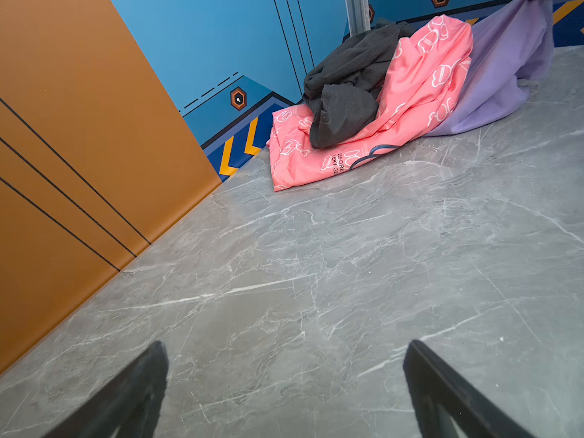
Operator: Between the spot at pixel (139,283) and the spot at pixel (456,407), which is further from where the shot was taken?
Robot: spot at pixel (139,283)
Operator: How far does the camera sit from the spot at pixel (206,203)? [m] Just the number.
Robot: 0.516
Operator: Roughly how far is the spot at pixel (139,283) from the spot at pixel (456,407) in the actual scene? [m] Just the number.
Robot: 0.467
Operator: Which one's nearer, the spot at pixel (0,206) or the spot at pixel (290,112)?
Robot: spot at pixel (0,206)
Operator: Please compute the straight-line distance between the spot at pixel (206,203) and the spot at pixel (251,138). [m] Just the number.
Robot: 0.203
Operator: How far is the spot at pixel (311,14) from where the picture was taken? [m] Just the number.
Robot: 0.627
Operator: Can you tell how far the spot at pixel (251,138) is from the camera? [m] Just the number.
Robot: 0.613
